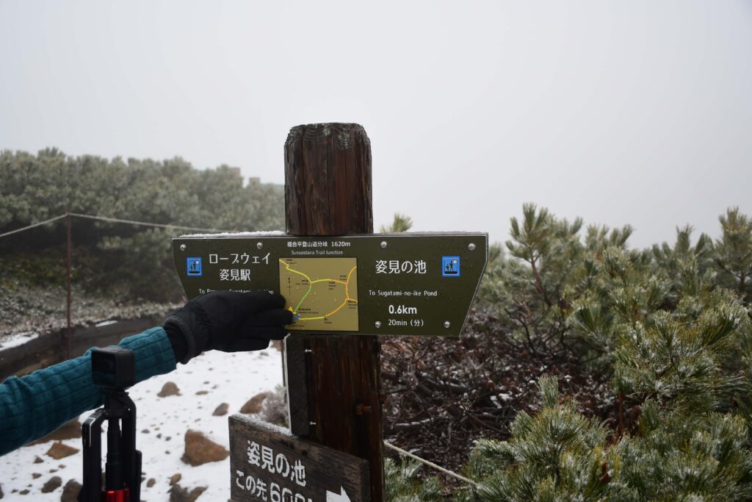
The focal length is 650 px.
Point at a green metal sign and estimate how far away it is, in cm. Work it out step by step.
Position in the image: (346, 278)
Edge pixels: (175, 264), (475, 289)
Size in the image = √((475 - 175)² + (289 - 264)²) = 301 px
True size ≈ 54.0 cm
Distance = focal length × true size / size in the image = 650 × 54.0 / 301 = 116.6 cm
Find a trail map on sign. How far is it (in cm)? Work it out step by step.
Position in the image: (320, 292)
Edge pixels: (279, 261), (357, 320)
Size in the image = √((357 - 279)² + (320 - 261)²) = 98 px
True size ≈ 17.8 cm
Distance = focal length × true size / size in the image = 650 × 17.8 / 98 = 118.1 cm
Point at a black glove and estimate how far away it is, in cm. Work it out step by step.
Position in the image: (226, 323)
Edge pixels: (167, 334), (291, 312)
Size in the image = √((291 - 167)² + (334 - 312)²) = 126 px
True size ≈ 22.1 cm
Distance = focal length × true size / size in the image = 650 × 22.1 / 126 = 114.0 cm
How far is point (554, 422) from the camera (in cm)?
106.5
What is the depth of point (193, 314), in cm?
113.4
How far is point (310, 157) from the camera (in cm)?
119.2
